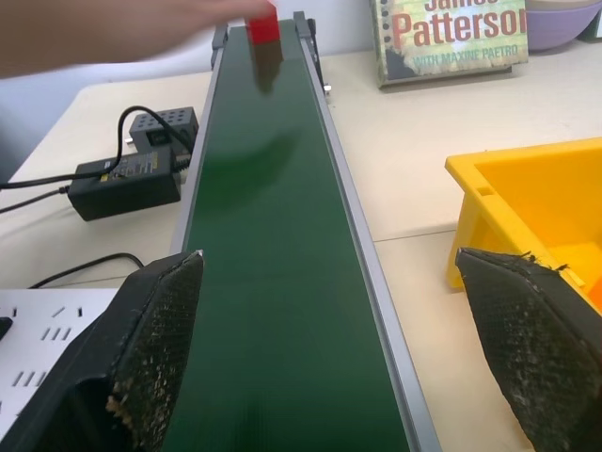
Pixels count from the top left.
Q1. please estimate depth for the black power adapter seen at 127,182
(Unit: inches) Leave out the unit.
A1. 12.5

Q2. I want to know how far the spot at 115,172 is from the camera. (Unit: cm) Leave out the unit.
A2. 33.0

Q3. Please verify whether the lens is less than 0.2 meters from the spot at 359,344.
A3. yes

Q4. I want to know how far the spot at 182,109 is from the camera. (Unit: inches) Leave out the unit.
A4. 15.5

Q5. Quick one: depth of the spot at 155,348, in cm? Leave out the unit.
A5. 6.8

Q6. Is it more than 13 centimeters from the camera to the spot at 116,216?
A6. yes

